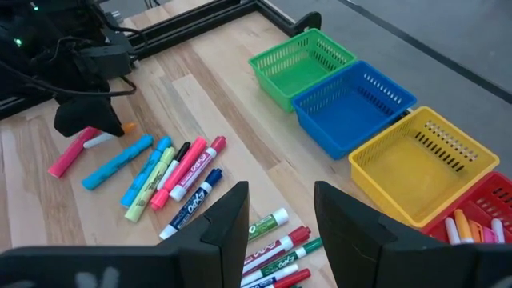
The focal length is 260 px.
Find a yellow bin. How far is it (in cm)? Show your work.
Location: (420, 163)
Edges: (374, 201), (459, 129)
Span in pixels = √((459 − 374)² + (201 − 129)²) = 111 px
Real span ≈ 15.1 cm
Distance = focal length × real span ÷ span in pixels = 260 × 15.1 ÷ 111 = 35.4 cm
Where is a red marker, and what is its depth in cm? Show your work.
Location: (158, 200)
Edges: (152, 208), (204, 139)
Span in pixels = √((204 − 152)² + (208 − 139)²) = 86 px
Real span ≈ 12.6 cm
Distance = focal length × real span ÷ span in pixels = 260 × 12.6 ÷ 86 = 38.1 cm
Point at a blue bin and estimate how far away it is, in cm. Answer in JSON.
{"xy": [356, 102], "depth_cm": 45.0}
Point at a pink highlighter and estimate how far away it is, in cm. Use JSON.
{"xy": [59, 167], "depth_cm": 40.5}
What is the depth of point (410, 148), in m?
0.395
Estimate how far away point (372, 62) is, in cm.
174.9
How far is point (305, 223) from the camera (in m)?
0.349
